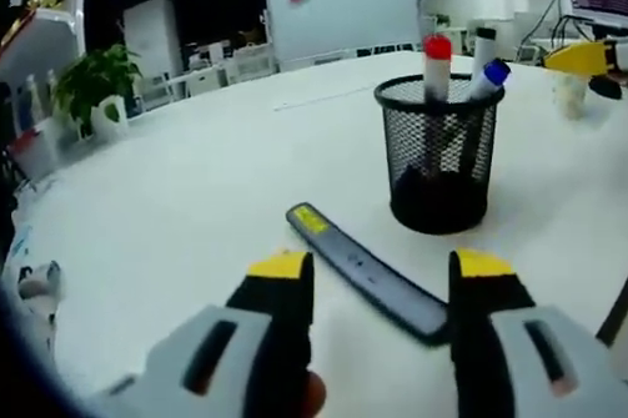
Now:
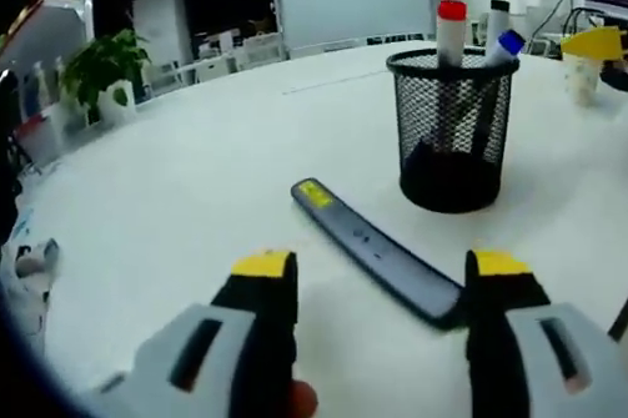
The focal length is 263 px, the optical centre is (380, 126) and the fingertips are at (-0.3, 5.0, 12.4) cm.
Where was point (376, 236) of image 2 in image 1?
[370, 261]
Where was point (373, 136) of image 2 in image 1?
[364, 155]
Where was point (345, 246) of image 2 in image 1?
[341, 270]
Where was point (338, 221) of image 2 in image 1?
[333, 246]
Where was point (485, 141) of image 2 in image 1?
[472, 163]
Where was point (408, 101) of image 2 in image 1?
[396, 132]
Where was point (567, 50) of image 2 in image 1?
[553, 67]
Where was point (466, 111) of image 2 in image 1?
[452, 137]
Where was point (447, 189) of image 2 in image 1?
[436, 212]
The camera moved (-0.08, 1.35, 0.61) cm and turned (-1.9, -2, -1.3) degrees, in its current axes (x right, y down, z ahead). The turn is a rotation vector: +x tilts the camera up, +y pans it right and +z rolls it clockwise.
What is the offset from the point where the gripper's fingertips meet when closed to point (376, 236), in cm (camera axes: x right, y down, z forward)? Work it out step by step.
Match in image 1: (370, 261)
Lens distortion: too large to triangulate
Depth ~ 13.8 cm
Right of the camera ~ -0.2 cm
Down from the camera ~ 6.2 cm
From the fingertips = (right, down, depth) - fingertips = (-0.2, 6.2, 13.8) - (-0.3, 5.0, 12.4) = (0.1, 1.2, 1.4) cm
Between the fingers? maybe
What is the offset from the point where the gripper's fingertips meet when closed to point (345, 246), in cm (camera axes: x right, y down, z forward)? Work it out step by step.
Match in image 1: (341, 270)
Lens distortion: too large to triangulate
Depth ~ 13.8 cm
Right of the camera ~ -2.0 cm
Down from the camera ~ 6.9 cm
From the fingertips = (right, down, depth) - fingertips = (-2.0, 6.9, 13.8) - (-0.3, 5.0, 12.4) = (-1.7, 1.9, 1.4) cm
Between the fingers? no
